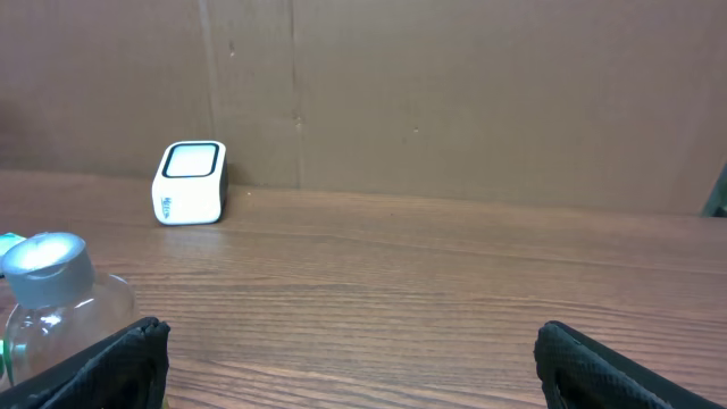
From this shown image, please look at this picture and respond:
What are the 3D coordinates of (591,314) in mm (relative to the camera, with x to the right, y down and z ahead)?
(235, 113, 372)

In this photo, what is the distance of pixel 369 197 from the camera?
2.045 ft

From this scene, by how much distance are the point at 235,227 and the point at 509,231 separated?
1.277 ft

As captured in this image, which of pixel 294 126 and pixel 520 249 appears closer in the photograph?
pixel 520 249

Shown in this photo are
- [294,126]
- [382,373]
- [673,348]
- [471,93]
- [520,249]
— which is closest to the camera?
[382,373]

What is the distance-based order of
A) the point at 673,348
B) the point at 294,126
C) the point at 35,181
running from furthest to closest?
the point at 35,181, the point at 294,126, the point at 673,348

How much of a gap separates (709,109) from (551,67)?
0.751ft

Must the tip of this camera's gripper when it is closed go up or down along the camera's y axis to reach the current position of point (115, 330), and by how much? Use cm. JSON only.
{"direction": "down", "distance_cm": 3.3}

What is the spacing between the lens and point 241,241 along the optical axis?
0.48 metres

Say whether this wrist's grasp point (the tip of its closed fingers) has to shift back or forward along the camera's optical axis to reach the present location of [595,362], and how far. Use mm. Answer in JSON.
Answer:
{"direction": "back", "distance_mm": 21}

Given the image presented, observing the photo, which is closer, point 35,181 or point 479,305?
point 479,305

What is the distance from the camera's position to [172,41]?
0.57 meters

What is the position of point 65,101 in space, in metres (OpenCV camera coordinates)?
(-0.523, -0.180, 0.647)

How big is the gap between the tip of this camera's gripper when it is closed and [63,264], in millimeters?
156

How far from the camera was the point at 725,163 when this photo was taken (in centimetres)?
54.2

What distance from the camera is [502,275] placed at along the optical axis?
42.9cm

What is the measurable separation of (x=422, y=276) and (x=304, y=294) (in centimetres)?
13.5

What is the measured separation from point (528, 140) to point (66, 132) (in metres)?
0.81

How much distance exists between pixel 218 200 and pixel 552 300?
43.4 cm

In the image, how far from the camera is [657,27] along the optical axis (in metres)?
0.48

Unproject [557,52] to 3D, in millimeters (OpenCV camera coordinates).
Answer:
(275, -210, 511)

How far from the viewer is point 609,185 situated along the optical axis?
57.9 centimetres

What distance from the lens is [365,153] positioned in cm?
61.0

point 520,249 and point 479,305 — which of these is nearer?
point 479,305

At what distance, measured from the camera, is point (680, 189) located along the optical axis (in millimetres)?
567

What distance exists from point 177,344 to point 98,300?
15.8 cm

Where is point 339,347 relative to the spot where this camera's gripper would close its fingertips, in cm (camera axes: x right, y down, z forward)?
(-1.9, 9.3, 23.2)
